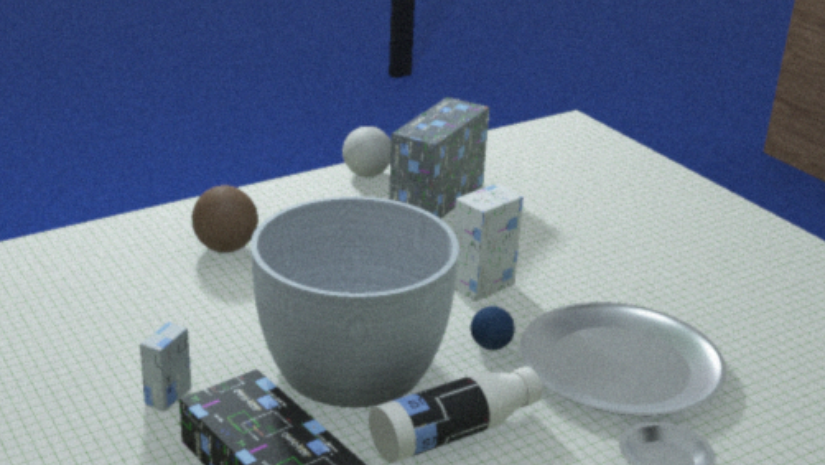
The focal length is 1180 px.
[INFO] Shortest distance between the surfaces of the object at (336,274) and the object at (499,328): 1.3in
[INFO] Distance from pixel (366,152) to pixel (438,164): 4.7in
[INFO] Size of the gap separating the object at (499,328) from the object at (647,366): 0.3in
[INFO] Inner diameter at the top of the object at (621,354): 6.4in
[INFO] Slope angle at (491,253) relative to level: 90°
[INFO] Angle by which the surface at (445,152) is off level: 89°
